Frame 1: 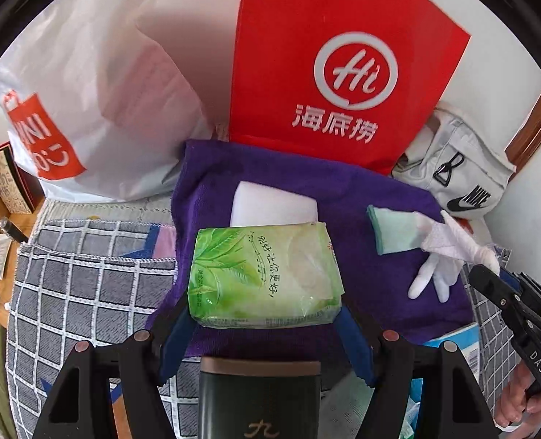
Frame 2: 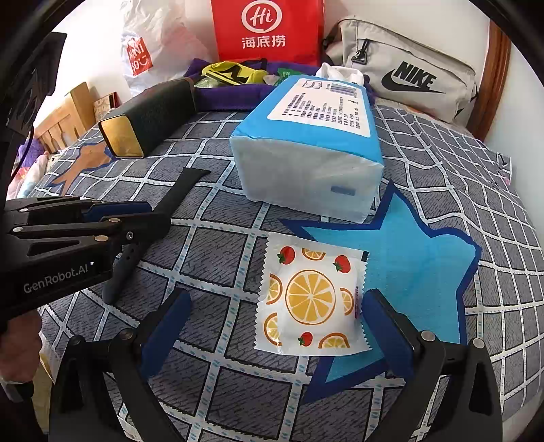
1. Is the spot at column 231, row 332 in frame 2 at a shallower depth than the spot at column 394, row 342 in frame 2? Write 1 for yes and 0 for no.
0
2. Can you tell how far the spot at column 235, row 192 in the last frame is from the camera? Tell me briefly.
Estimated at 6.3 inches.
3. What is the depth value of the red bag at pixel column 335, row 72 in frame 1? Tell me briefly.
Approximately 6.6 inches.
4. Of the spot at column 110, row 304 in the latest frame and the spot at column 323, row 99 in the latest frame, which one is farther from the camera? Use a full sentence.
The spot at column 323, row 99 in the latest frame, it's more distant.
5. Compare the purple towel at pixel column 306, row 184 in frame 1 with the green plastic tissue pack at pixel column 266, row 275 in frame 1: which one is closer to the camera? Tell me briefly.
The green plastic tissue pack is nearer the lens.
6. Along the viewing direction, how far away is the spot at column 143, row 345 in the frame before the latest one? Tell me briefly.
2.4 inches.
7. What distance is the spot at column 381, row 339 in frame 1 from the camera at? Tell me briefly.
Its depth is about 2.7 inches.
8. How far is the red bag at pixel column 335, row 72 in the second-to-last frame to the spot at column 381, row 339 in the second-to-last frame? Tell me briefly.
Estimated: 8.2 inches.
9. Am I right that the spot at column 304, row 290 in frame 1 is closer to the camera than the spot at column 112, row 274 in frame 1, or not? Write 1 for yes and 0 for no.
1
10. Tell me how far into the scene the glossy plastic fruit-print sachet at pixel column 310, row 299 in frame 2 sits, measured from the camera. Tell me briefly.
Looks like 4.2 inches.
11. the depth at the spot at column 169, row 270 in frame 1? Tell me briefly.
It's 7.6 inches away.
